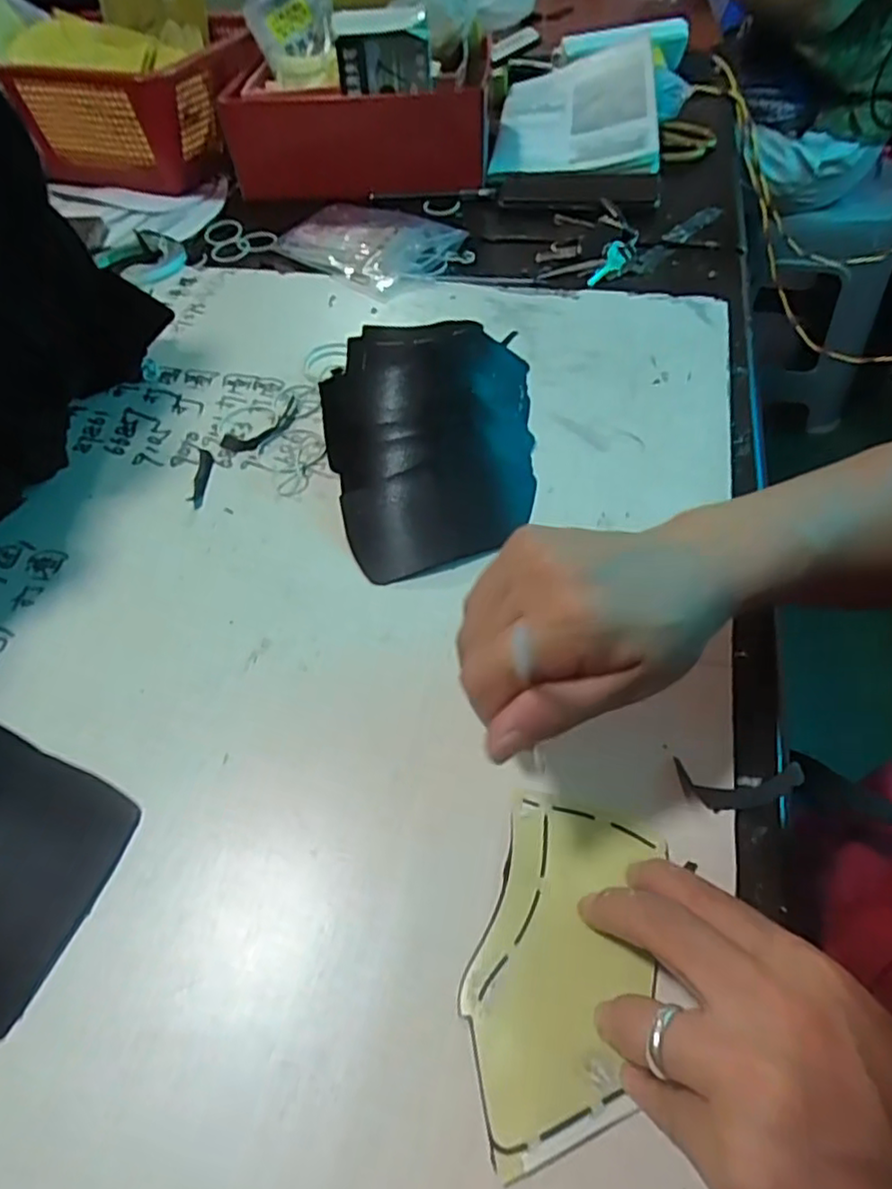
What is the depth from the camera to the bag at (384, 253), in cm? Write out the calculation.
Edge pixels: (296, 226), (445, 272)
True size parallel to the image plane ≈ 15.7 cm
Apparent size = sqrt((445 - 296)^2 + (272 - 226)^2) = 156 px
Focal length ≈ 640 px
Depth = focal length * true size / apparent size = 640 * 15.7 / 156 = 64.4 cm
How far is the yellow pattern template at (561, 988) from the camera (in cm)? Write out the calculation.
Edge pixels: (578, 809), (506, 1186)
True size parallel to the image plane ≈ 15.7 cm
Apparent size = sqrt((578 - 506)^2 + (1186 - 809)^2) = 384 px
Depth = focal length * true size / apparent size = 640 * 15.7 / 384 = 26.2 cm
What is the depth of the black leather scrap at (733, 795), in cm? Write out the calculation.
Edge pixels: (677, 777), (803, 781)
True size parallel to the image plane ≈ 6.0 cm
Apparent size = sqrt((803 - 677)^2 + (781 - 777)^2) = 126 px
Depth = focal length * true size / apparent size = 640 * 6.0 / 126 = 30.5 cm
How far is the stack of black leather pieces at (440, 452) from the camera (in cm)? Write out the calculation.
Edge pixels: (427, 324), (427, 573)
True size parallel to the image plane ≈ 16.8 cm
Apparent size = 573 - 324 = 249 px
Depth = focal length * true size / apparent size = 640 * 16.8 / 249 = 43.2 cm
